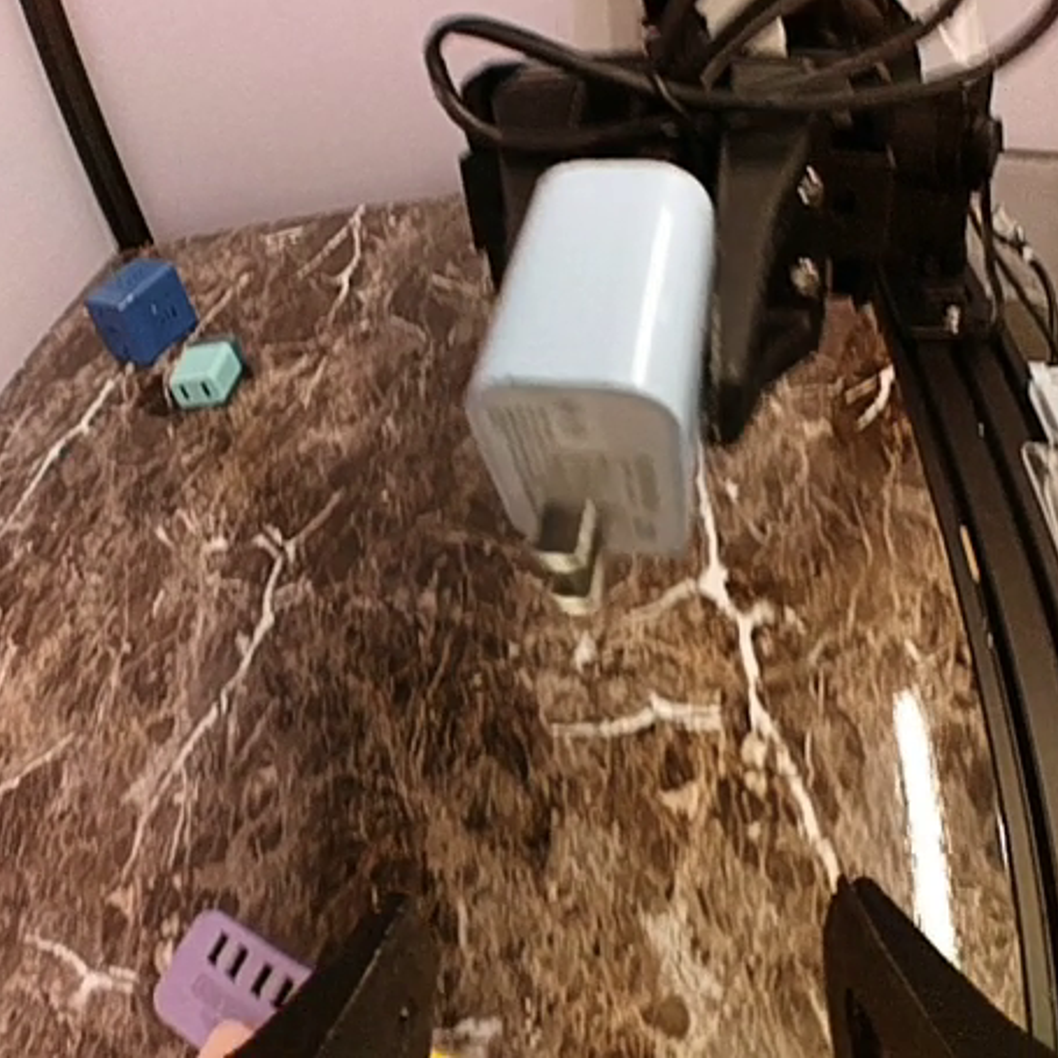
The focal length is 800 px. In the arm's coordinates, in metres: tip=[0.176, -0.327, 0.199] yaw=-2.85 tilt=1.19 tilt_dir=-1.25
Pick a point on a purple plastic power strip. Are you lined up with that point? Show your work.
Purple plastic power strip: at (226, 975)
Going straight down, the gripper lands at: (665, 1047)
Offset right in the picture ≈ -0.152 m
Offset up in the picture ≈ 0.011 m
Picture right, in the arm's axes = (cos(yaw), sin(yaw)) = (cos(-2.85), sin(-2.85)) = (-0.958, -0.287)
Picture up, in the arm's axes = (-sin(yaw), cos(yaw)) = (0.287, -0.958)
Move = offset right × picture right + offset up × picture up = -0.152 × (-0.958, -0.287) + 0.011 × (0.287, -0.958) = (0.149, 0.033) m
Target = tip + move = (0.176, -0.327) + (0.149, 0.033) = (0.325, -0.294) m
Distance to move = √(0.149² + 0.033²) = 0.153 m
Lined up (within 0.02 m)? 0.153 ≥ 0.02, so no
